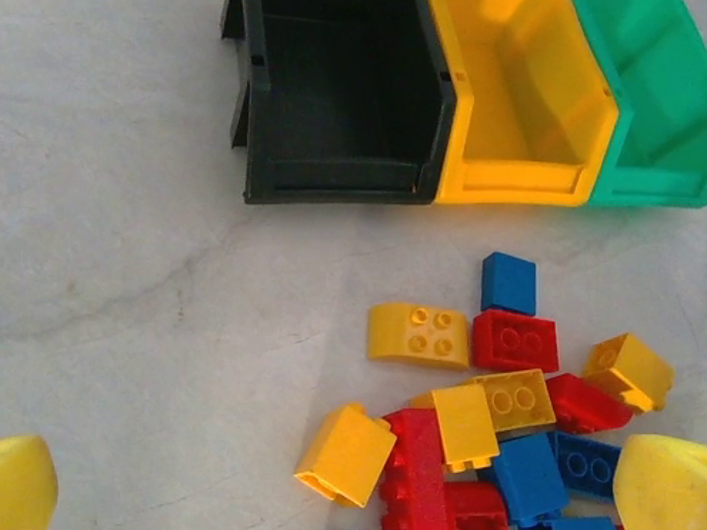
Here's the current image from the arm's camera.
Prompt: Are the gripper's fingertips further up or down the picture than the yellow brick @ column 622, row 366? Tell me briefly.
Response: In the picture, the gripper's fingertips appear further down.

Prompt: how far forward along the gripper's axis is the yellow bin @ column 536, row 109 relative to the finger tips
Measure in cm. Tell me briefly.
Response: 35.7 cm or so.

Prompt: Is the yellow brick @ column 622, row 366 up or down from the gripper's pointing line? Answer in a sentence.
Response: Move down.

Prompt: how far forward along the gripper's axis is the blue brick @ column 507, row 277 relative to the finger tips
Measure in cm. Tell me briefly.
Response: 25.2 cm or so.

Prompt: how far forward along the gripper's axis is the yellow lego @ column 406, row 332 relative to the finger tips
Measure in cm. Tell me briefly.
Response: 20.2 cm or so.

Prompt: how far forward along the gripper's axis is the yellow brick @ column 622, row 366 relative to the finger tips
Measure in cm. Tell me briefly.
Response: 21.1 cm or so.

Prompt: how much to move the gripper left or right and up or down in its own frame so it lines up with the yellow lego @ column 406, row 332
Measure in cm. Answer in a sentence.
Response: It's 4.3 cm right and 10.9 cm down in the gripper's frame.

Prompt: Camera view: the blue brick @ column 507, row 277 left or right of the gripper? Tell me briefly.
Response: Right, as far as I can tell.

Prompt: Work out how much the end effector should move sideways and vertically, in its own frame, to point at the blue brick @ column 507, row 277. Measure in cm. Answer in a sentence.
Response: The alignment correction needed for the blue brick @ column 507, row 277 in the gripper's own frame is 11.5 cm right and 10.1 cm down.

